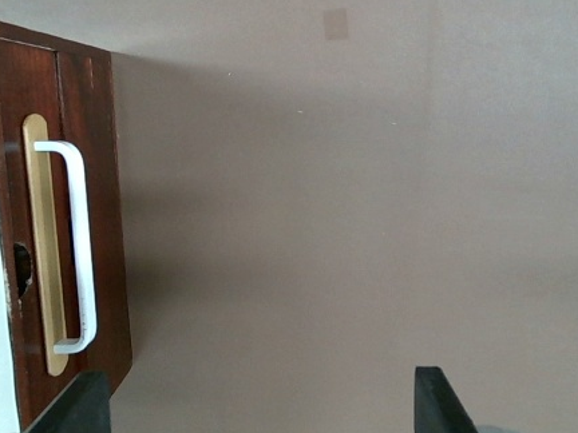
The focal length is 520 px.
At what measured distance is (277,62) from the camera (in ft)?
1.68

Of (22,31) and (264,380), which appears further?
(264,380)

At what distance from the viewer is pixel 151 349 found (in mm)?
592

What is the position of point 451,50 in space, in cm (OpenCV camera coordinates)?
(16.1, -16.5, 50.0)

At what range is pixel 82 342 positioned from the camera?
16.88 inches

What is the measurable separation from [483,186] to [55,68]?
41.6 cm

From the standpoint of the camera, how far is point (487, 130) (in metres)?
0.52

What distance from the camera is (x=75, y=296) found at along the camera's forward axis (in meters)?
0.45

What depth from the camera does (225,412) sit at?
1.980 ft

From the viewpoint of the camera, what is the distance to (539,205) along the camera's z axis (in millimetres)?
529

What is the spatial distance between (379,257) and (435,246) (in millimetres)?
60

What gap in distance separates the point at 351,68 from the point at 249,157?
0.14m

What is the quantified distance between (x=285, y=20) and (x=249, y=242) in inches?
9.10

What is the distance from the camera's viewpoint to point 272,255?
559mm

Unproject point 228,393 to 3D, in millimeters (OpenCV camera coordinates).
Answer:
(-68, 199, 598)

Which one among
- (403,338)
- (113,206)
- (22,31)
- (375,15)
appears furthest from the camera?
(403,338)

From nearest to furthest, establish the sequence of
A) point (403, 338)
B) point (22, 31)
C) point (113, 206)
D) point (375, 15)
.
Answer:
point (22, 31)
point (375, 15)
point (113, 206)
point (403, 338)

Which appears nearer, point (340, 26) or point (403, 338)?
point (340, 26)

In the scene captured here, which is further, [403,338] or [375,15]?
[403,338]

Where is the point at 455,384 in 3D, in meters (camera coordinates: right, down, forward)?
(0.184, 0.185, 0.579)

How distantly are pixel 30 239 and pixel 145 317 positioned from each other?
221 mm

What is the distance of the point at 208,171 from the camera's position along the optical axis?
1.780 ft

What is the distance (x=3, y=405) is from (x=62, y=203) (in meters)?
0.15
